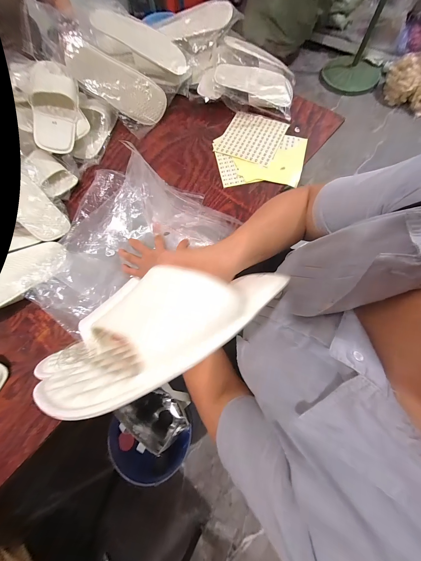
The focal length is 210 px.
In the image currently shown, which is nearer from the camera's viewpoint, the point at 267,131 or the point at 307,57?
the point at 267,131

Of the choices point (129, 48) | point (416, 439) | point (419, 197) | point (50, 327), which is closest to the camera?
point (416, 439)

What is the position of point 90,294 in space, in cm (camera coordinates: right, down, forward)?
(-24.8, 3.0, 43.1)

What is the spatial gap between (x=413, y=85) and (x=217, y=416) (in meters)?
2.45

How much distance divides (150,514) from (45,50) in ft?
4.93

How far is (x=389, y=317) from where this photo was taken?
156 millimetres

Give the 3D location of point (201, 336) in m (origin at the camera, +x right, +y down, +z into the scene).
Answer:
(-0.006, 0.040, 0.149)

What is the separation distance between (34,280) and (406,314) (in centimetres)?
57.9

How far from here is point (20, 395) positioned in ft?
1.28

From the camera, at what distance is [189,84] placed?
0.61 metres

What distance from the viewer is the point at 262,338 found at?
0.27 meters

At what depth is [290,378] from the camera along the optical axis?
21.0 cm

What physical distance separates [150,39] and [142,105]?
0.499ft

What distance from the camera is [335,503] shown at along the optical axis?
137 millimetres

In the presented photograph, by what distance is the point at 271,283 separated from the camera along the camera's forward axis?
23.8cm

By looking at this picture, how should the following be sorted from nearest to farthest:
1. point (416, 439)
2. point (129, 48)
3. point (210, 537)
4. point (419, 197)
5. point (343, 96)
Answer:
point (416, 439) → point (419, 197) → point (129, 48) → point (210, 537) → point (343, 96)

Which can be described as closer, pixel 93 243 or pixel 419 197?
pixel 419 197

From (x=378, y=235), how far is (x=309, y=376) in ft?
0.49

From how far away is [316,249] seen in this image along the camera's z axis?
0.27 m

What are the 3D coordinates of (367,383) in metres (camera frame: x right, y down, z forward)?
(0.101, 0.066, 0.133)

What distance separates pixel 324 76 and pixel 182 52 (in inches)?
68.42

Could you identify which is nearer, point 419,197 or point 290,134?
point 419,197

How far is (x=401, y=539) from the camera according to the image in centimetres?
11.4
